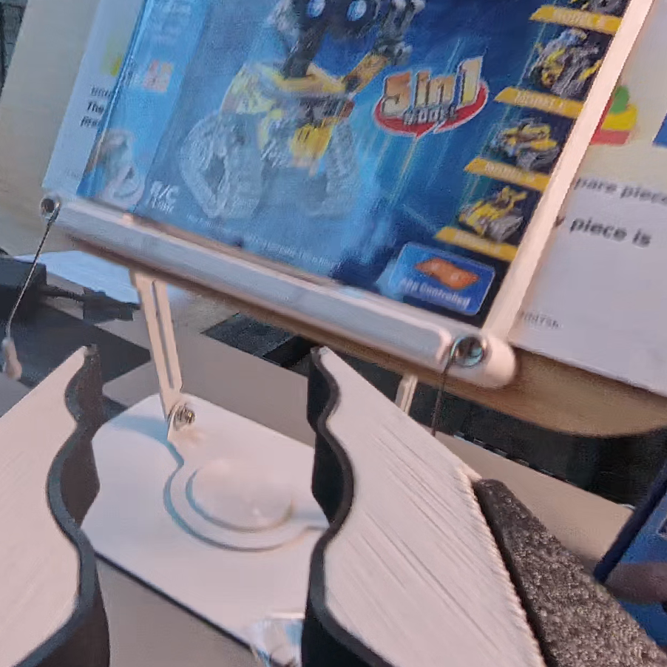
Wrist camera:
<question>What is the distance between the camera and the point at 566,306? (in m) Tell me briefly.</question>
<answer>The point at 566,306 sits 0.217 m from the camera.</answer>
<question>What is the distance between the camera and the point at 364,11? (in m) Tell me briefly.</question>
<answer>The point at 364,11 sits 0.243 m from the camera.</answer>
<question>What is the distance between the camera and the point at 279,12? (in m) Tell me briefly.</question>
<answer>The point at 279,12 sits 0.251 m from the camera.</answer>
